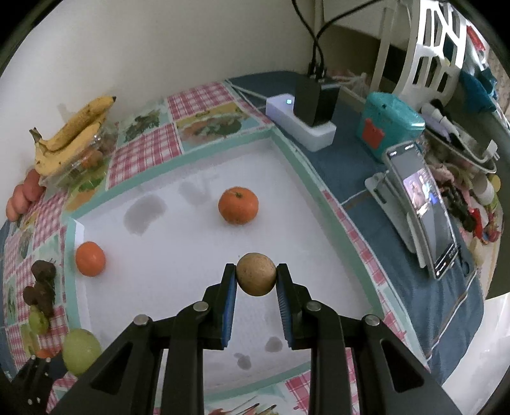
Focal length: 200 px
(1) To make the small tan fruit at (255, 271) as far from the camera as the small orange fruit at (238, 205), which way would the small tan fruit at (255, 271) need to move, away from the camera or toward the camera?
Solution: away from the camera
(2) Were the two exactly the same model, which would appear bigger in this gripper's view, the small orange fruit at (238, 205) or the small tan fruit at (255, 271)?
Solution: the small tan fruit
